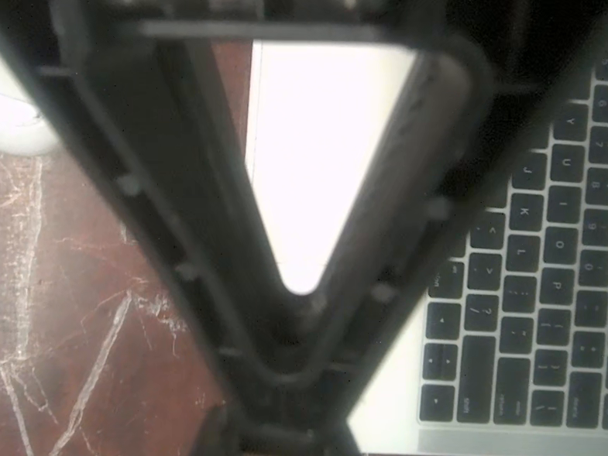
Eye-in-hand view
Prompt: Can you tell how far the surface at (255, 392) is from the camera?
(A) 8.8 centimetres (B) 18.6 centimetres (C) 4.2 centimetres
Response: A

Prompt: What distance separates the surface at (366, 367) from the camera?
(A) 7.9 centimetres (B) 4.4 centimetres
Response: A

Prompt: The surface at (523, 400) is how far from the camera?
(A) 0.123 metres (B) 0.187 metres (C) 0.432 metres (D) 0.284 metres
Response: D

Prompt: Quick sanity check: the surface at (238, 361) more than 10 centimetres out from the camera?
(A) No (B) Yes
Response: A

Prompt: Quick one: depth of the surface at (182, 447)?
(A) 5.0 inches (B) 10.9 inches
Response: B

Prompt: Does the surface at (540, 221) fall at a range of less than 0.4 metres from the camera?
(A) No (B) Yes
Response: B

